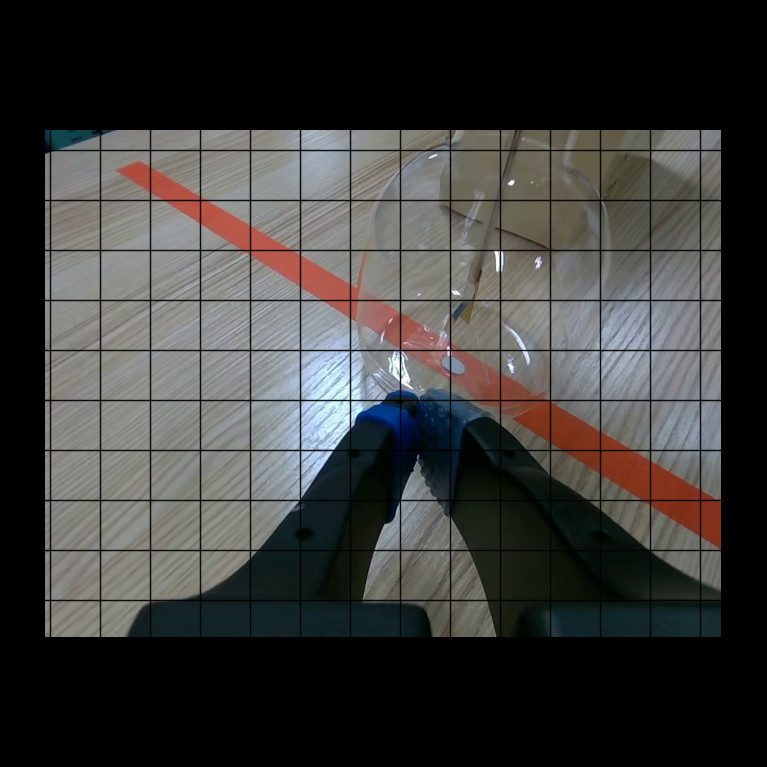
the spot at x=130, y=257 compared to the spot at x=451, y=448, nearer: the spot at x=451, y=448
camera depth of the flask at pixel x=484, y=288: 0.237 metres
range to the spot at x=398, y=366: 0.196 metres
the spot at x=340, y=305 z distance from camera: 0.225 metres
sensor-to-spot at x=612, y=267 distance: 0.253 metres
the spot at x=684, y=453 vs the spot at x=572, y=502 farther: the spot at x=684, y=453
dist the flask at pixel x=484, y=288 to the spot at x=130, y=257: 0.211 metres
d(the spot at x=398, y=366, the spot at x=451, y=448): 0.079 metres
